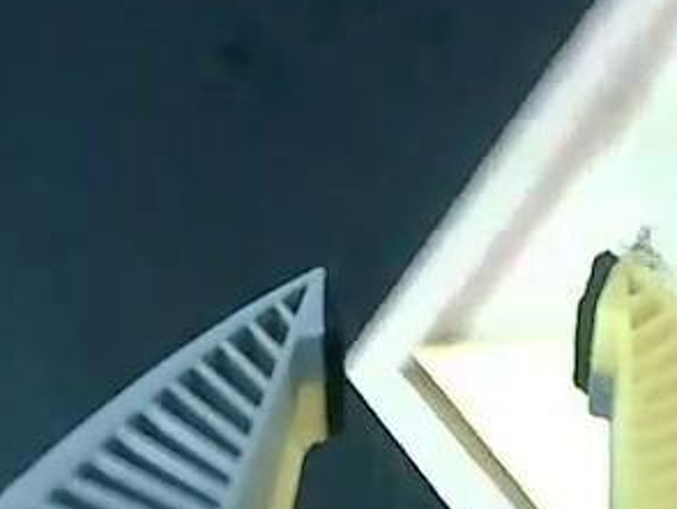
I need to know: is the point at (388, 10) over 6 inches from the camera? Yes.
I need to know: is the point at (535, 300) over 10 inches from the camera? No.
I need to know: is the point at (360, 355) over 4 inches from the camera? Yes.
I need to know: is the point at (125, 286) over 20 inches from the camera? No.
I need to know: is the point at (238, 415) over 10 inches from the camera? No.
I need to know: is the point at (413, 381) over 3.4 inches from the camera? Yes.
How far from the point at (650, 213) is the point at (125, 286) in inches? About 6.0 inches.
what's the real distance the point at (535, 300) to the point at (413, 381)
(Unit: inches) About 1.2 inches.
